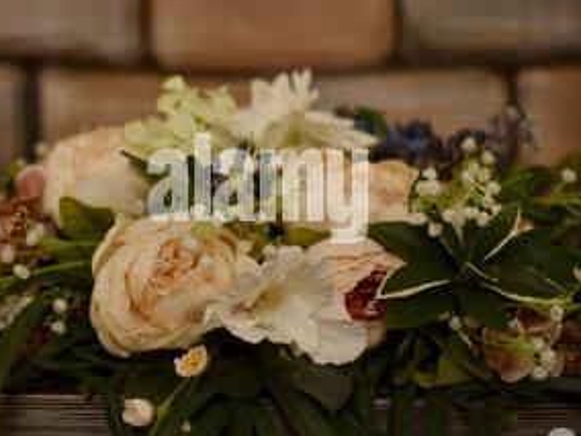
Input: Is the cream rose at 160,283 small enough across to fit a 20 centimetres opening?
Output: Yes
